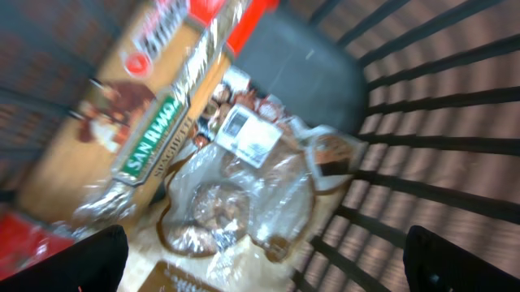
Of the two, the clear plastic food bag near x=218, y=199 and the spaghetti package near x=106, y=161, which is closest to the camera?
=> the spaghetti package
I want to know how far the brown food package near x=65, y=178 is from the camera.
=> approximately 189 millimeters
